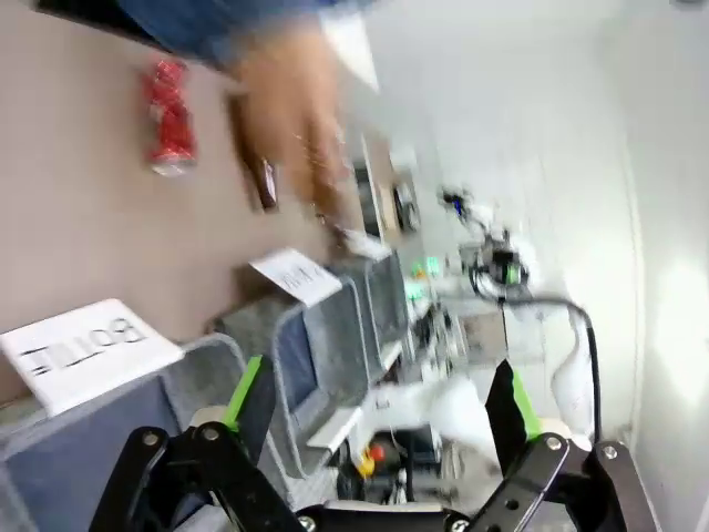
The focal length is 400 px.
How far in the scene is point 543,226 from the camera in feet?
10.90

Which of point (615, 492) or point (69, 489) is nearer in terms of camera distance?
point (615, 492)

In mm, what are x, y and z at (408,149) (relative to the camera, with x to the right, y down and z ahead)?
(323, -750, 2360)

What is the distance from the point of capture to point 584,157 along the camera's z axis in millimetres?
3088

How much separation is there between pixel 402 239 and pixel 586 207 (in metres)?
2.07

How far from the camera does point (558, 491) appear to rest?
0.09 metres

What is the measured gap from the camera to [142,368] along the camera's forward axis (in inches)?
10.83

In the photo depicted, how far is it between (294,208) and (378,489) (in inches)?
37.65

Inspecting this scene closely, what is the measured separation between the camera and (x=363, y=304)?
0.77 m

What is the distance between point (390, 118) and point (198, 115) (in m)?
3.28

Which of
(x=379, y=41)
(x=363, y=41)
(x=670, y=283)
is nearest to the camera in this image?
(x=363, y=41)

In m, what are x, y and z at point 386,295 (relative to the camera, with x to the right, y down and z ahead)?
(0.080, 0.061, 1.045)

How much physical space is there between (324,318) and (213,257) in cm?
26.7

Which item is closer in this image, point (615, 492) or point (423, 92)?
point (615, 492)

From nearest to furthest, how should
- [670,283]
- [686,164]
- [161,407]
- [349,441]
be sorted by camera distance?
[161,407]
[349,441]
[686,164]
[670,283]

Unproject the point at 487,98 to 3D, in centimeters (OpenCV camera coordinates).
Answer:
(118.0, -154.6, 321.5)

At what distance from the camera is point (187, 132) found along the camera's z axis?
0.41 metres

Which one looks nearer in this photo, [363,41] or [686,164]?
[363,41]

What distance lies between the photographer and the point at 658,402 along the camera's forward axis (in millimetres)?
2986

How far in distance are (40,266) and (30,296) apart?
0.093ft

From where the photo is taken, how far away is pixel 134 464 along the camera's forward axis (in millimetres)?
82

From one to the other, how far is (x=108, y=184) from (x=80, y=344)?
7.10 inches

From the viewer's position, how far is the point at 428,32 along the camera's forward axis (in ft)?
10.32
